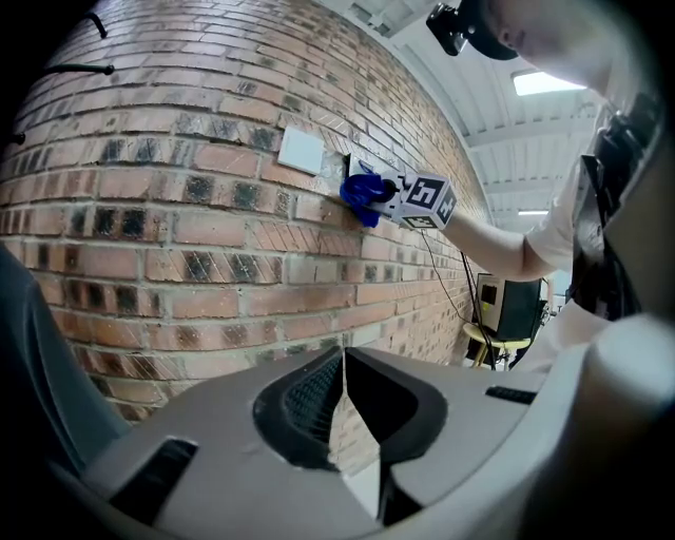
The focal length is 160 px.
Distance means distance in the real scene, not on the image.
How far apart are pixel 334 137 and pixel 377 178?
0.549 ft

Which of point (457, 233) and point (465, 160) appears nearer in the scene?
point (457, 233)

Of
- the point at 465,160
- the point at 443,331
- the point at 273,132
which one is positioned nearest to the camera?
the point at 273,132

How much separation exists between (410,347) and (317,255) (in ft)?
1.921

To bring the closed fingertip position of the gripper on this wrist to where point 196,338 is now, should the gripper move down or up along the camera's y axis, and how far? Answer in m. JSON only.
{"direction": "down", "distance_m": 0.065}

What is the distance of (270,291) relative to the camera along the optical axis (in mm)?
275

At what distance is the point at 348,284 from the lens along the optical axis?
38.0cm

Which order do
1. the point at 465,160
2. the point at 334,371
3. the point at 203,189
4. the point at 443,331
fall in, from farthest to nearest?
1. the point at 465,160
2. the point at 443,331
3. the point at 203,189
4. the point at 334,371

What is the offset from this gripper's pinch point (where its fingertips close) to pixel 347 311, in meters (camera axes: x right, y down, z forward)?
(0.012, 0.056, 0.275)

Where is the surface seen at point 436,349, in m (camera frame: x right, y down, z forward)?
(0.599, 0.509, 0.836)

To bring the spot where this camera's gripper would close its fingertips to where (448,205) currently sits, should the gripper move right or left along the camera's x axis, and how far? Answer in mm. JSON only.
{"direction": "right", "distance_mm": 170}

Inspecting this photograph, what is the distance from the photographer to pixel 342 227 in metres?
0.356

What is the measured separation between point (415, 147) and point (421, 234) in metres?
0.380

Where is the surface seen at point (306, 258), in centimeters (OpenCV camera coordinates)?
(-6.6, -1.8, 31.2)

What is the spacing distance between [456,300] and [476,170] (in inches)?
74.08

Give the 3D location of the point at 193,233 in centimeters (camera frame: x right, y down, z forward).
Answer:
(-22.6, -5.3, 19.4)

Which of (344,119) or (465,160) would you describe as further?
(465,160)

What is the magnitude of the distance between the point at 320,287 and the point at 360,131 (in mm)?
438

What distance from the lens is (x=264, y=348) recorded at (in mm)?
272

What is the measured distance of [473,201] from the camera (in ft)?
4.043

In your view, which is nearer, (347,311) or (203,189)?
(203,189)

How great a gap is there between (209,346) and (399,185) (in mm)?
463

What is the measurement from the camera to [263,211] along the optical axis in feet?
0.837

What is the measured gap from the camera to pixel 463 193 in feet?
3.282

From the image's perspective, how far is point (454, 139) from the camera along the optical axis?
0.929m

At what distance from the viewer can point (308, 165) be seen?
28.5 centimetres

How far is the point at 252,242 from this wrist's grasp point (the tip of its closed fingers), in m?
0.232
